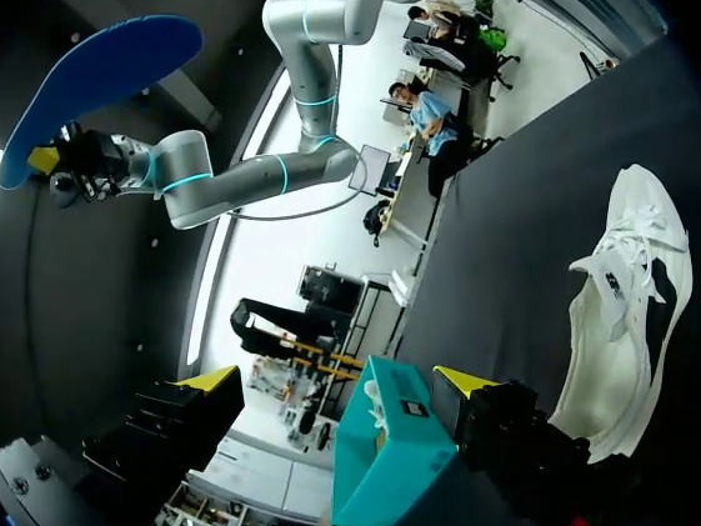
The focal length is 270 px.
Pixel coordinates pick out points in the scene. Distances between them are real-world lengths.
what is distance between the point at x=176, y=407 and the point at x=204, y=290
~332 cm

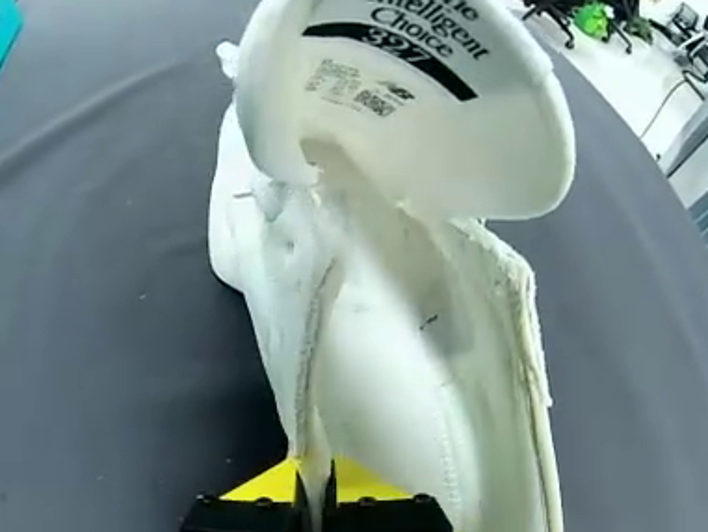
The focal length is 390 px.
what is distance between the point at x=433, y=365 and the point at x=78, y=428
~17 cm

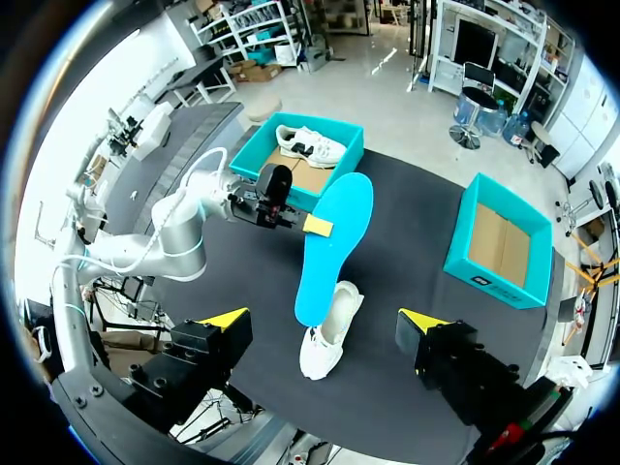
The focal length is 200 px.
what is distance between the point at x=440, y=88 and the point at x=365, y=105
~126 cm

